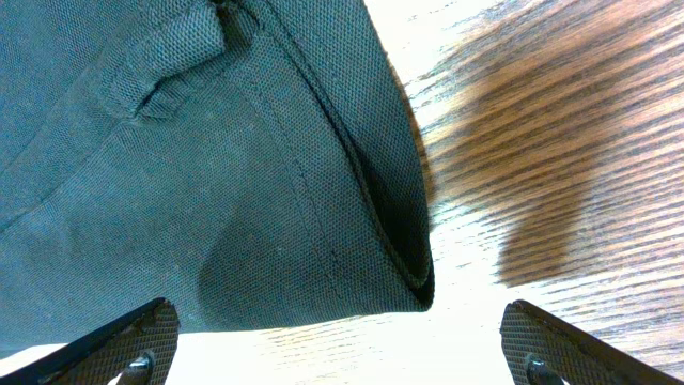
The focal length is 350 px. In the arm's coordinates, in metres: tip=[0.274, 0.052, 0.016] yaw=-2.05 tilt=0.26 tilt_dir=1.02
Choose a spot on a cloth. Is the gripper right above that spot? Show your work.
Cloth: pixel (212, 180)
Spot straight below the gripper: (348, 291)
Error right in the picture ≈ -0.050 m
Error up in the picture ≈ 0.027 m
Picture right, in the arm's axes = (cos(yaw), sin(yaw)) = (cos(-2.05), sin(-2.05)) = (-0.461, -0.887)
Picture up, in the arm's axes = (-sin(yaw), cos(yaw)) = (0.887, -0.461)
Move = error right × picture right + error up × picture up = -0.050 × (-0.461, -0.887) + 0.027 × (0.887, -0.461) = (0.047, 0.032) m
Target = tip + move = (0.274, 0.052) + (0.047, 0.032) = (0.321, 0.084) m
Distance to move = √(0.047² + 0.032²) = 0.057 m
Lined up (within 0.02 m)? 0.057 ≥ 0.02, so no
